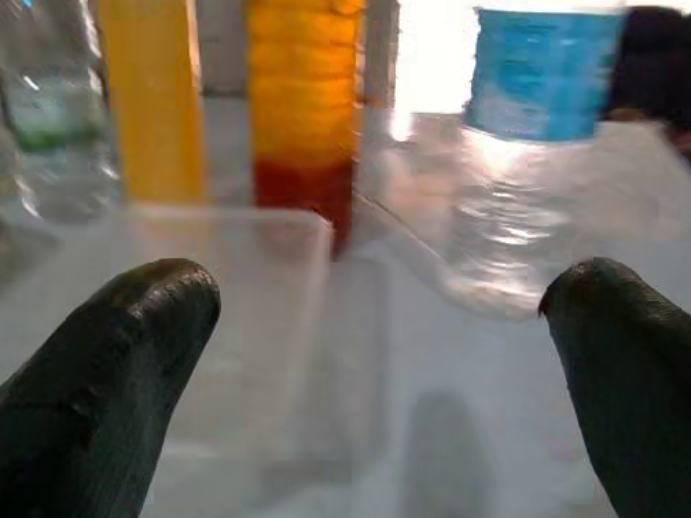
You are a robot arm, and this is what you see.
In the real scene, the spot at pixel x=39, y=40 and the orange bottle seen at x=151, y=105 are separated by 9cm, point to point.
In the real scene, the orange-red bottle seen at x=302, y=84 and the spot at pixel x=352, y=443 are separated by 18cm, point to point.
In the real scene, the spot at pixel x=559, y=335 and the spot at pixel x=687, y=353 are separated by 3cm, point to point.
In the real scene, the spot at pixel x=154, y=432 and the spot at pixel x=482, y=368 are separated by 19cm, point to point.
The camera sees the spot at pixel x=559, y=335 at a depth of 10cm.
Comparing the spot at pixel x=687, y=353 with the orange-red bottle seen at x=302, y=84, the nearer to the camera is the spot at pixel x=687, y=353.
